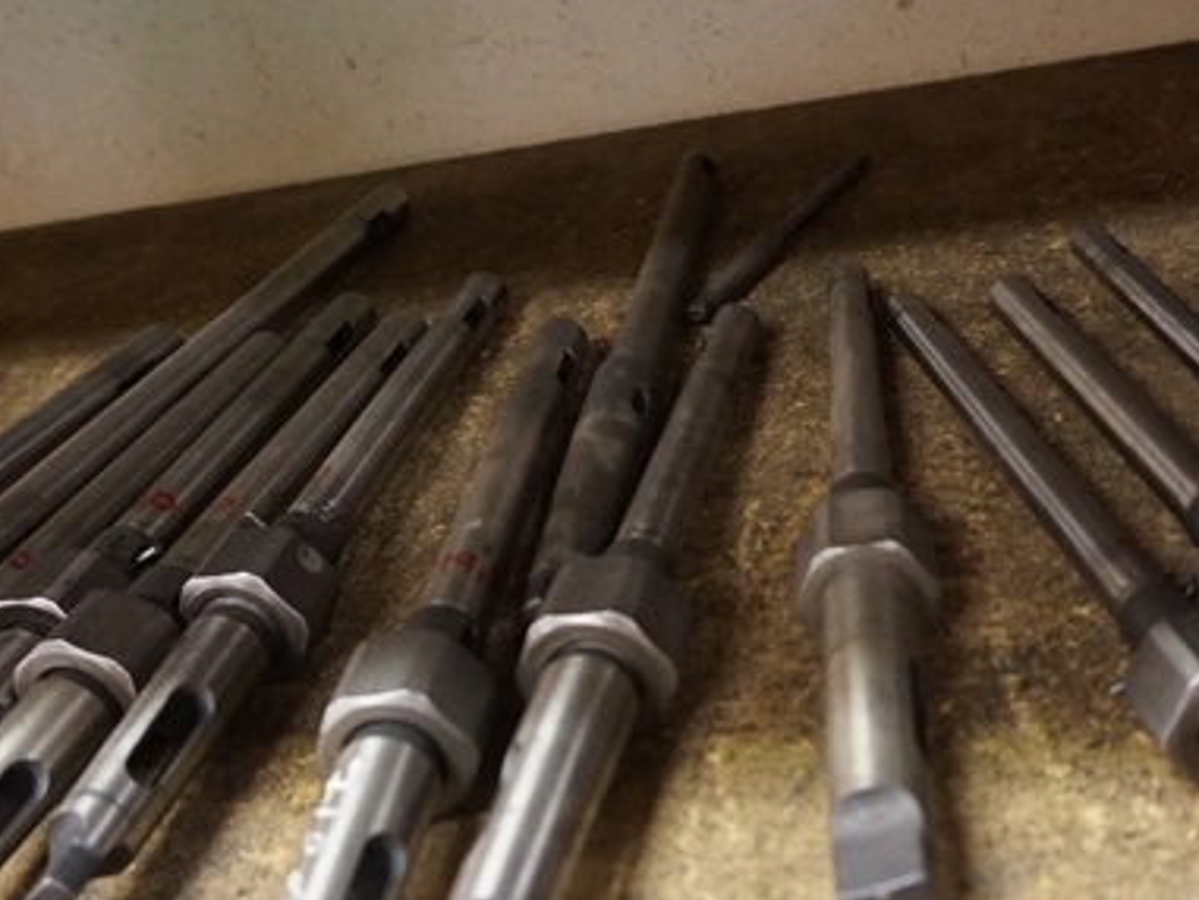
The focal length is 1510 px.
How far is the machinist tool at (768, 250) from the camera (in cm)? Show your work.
Opposite edges: (694, 323), (863, 154)
True size parallel to the image plane ≈ 12.8 cm
Size in the image = √((863 - 694)² + (323 - 154)²) = 239 px
Depth = focal length · true size / size in the image = 1510 · 12.8 / 239 = 80.9 cm
